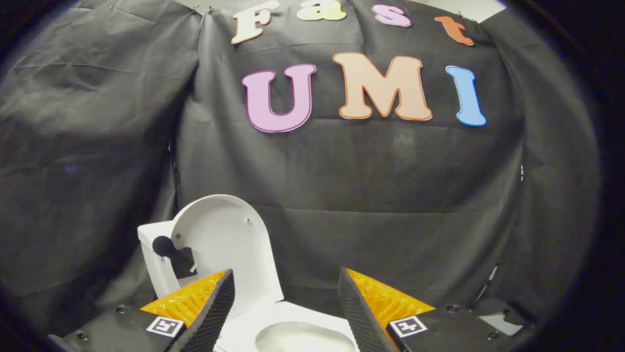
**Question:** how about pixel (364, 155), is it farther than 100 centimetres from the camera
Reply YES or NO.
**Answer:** NO

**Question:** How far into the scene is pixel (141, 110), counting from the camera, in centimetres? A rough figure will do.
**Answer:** about 57 centimetres

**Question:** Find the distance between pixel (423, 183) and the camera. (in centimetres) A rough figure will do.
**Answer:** about 70 centimetres

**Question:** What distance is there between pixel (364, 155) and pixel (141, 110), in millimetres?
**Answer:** about 846 millimetres

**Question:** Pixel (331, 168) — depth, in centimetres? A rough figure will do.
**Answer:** about 75 centimetres

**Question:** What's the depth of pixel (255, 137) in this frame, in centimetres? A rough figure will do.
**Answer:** about 80 centimetres

